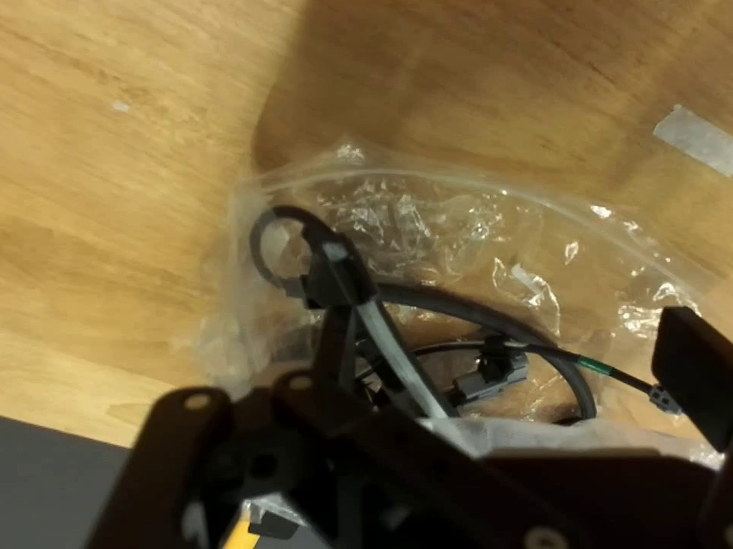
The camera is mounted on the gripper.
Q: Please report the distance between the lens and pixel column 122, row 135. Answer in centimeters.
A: Around 20.8 centimeters
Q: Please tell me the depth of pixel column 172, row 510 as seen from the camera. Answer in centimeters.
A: Around 8.2 centimeters
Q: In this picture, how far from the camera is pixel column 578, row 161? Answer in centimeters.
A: Around 20.5 centimeters
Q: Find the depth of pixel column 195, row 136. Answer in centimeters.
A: Around 20.7 centimeters
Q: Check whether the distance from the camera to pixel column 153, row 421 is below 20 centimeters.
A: Yes
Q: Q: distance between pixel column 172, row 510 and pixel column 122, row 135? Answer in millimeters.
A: Around 162 millimeters
